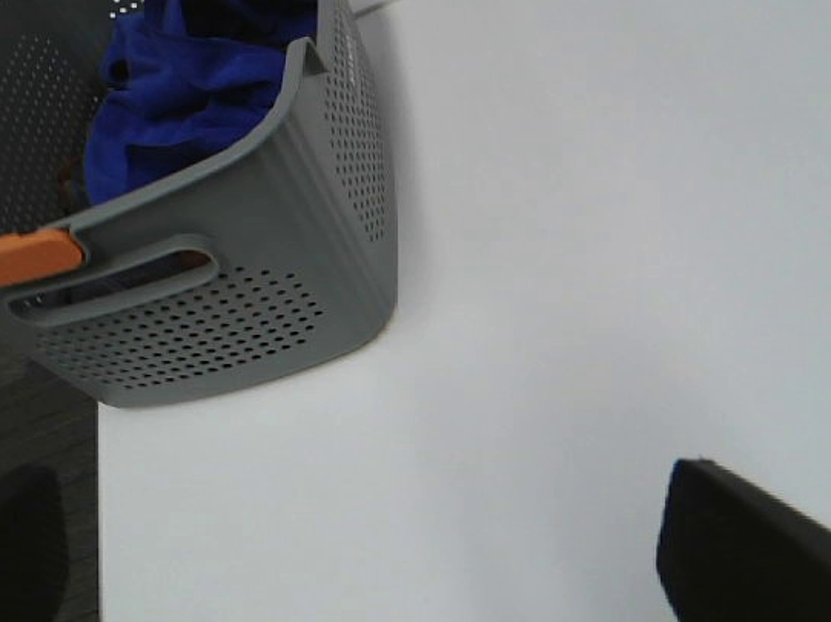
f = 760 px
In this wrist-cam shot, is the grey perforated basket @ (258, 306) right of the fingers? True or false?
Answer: False.
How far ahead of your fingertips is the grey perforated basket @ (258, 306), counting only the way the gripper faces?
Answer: 30 centimetres.
